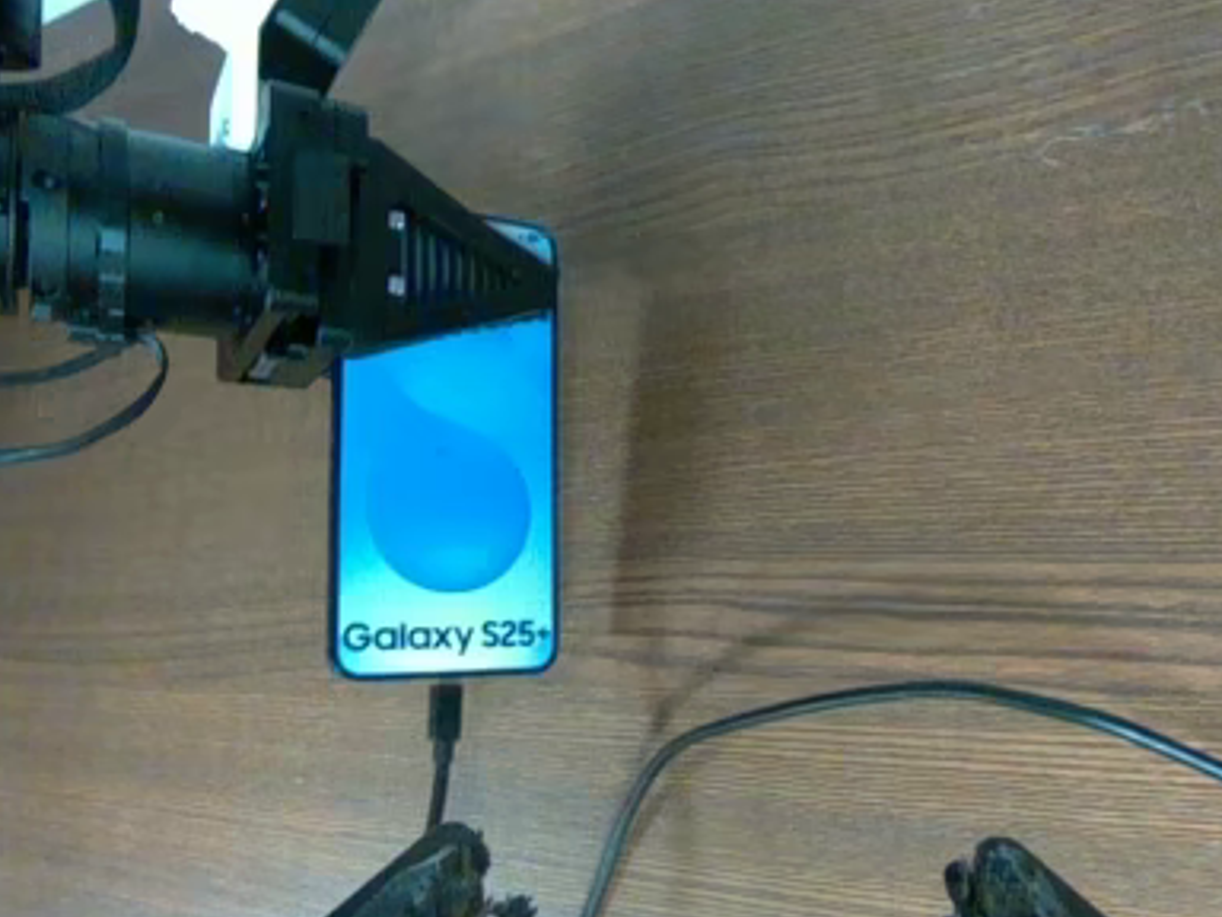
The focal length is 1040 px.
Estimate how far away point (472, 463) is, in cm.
34.2
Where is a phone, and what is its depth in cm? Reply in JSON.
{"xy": [447, 399], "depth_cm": 34.1}
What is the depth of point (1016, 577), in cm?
30.7
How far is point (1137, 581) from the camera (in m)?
0.29
